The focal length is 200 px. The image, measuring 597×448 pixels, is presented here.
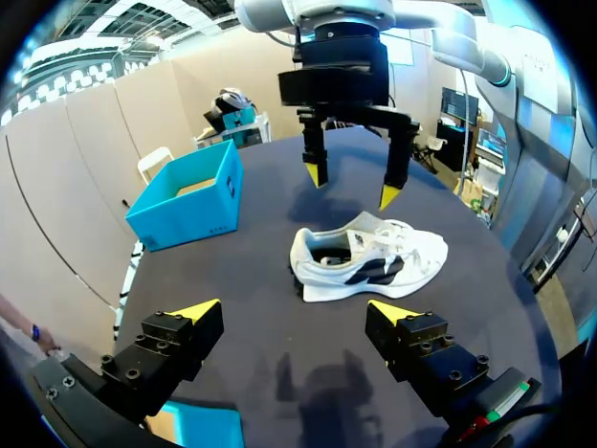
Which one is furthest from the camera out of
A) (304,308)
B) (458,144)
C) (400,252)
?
(458,144)

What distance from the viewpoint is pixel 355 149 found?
30.39 inches

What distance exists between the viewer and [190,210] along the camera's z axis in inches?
16.97

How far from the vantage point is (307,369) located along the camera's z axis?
242mm

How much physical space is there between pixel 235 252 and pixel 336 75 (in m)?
0.414

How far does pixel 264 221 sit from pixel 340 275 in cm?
28.2

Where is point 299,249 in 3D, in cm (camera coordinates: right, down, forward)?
(0.2, 3.6, 28.9)

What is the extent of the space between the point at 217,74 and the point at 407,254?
101.00 inches

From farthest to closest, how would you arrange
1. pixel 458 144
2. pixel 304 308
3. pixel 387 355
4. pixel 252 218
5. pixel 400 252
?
pixel 458 144
pixel 252 218
pixel 304 308
pixel 400 252
pixel 387 355

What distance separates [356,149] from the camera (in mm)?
771

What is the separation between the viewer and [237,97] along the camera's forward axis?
1.561m

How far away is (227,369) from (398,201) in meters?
0.538

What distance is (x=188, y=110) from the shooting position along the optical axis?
2.036 metres

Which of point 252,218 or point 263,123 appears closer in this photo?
point 252,218

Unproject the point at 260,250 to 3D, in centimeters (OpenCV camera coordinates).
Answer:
(-8.3, 5.8, 43.7)

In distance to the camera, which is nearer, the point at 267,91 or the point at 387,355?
the point at 387,355

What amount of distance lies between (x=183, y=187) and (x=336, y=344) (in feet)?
2.663

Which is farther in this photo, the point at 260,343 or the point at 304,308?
the point at 304,308

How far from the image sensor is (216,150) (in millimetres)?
696

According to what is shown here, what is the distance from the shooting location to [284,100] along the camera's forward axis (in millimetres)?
128

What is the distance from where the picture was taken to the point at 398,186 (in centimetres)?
18.0

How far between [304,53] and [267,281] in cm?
36.3

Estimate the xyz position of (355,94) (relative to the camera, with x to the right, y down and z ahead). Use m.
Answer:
(0.038, -0.087, 0.112)
